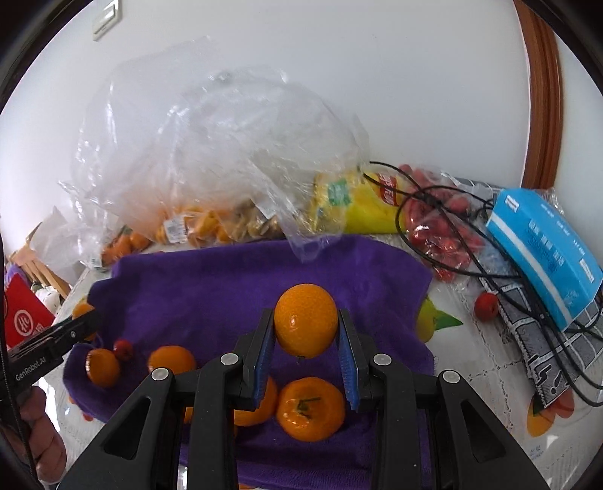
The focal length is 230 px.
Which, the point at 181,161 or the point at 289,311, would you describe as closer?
the point at 289,311

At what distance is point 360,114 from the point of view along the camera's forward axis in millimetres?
295

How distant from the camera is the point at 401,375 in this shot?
0.220 feet

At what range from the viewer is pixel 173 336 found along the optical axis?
0.648 feet

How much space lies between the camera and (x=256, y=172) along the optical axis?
223mm

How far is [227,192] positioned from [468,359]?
0.315 meters

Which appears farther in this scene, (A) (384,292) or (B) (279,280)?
(B) (279,280)

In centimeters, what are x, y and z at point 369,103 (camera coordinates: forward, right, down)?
(28.1, 9.5, -22.9)

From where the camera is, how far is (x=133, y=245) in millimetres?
331

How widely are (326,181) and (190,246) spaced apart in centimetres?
21.1

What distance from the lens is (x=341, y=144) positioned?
173 millimetres

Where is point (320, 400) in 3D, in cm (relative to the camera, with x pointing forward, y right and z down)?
(11.1, 0.8, 8.0)

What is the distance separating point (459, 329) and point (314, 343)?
0.144 metres

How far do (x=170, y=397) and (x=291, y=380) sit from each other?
0.380 feet

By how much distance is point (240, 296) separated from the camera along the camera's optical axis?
0.756 ft

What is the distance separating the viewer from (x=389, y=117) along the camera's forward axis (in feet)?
0.959

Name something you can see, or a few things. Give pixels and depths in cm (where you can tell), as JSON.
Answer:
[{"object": "loose red fruit", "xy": [486, 306], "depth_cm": 15.7}, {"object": "blue box", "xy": [546, 248]}, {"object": "yellow packet", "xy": [358, 207], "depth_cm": 25.8}, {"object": "small red fruit", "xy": [123, 349], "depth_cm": 16.8}]
